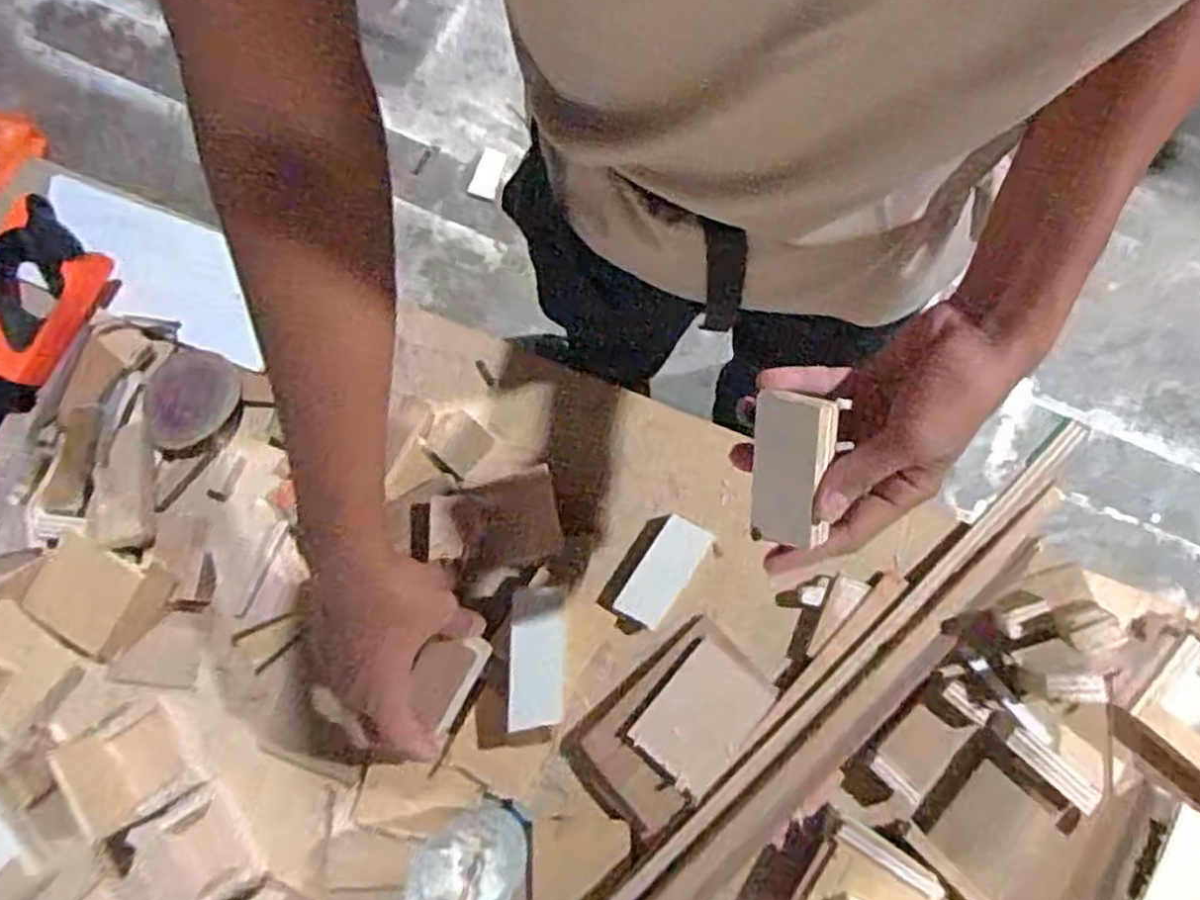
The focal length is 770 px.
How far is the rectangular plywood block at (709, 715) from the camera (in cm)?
55.8
